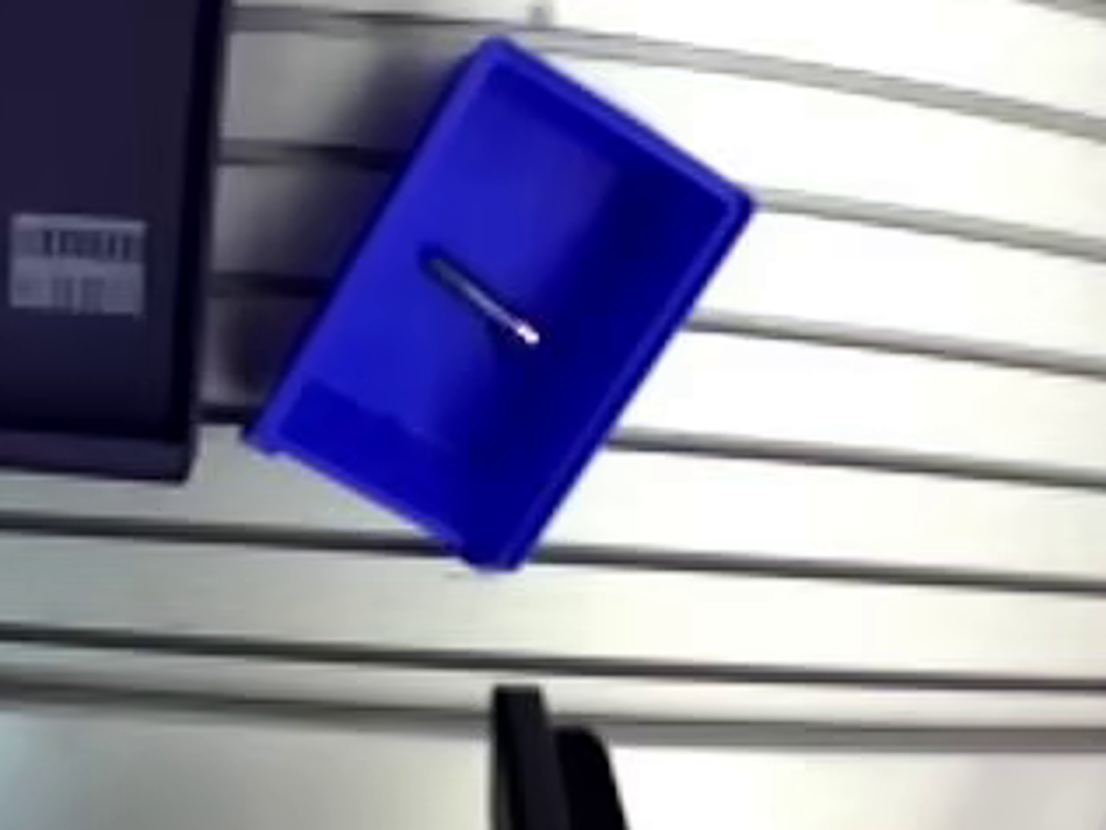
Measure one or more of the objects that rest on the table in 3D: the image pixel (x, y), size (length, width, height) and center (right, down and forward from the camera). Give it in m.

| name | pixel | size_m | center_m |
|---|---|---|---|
| blue plastic bin | [537, 250] | [0.164, 0.100, 0.063] | [-0.021, -0.038, 0.473] |

